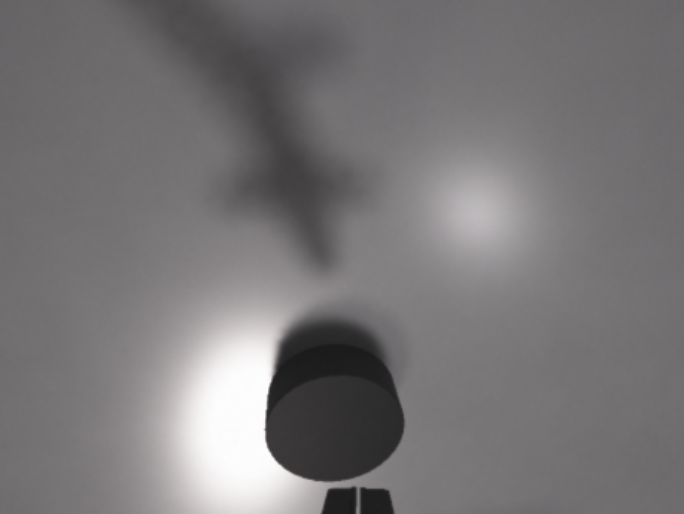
Question: What's the distance from my viewpoint to the spot at (124, 21), in millimeters?
Answer: 150 millimetres

Question: Range to the spot at (246, 274), in millimeters?
Answer: 185 millimetres

Question: what is distance of the cylinder at (333, 413) to the camera
I need it in millimeters.
Answer: 188 millimetres

Question: Tell me the distance from the camera to the spot at (277, 268). I need it in millimeters.
Answer: 186 millimetres

Question: From where this photo was taken, how far away is the spot at (340, 63), in millimeters?
Answer: 160 millimetres

Question: Between the spot at (488, 502) and the cylinder at (333, 413), how far is it, in millimeters?
Answer: 129 millimetres

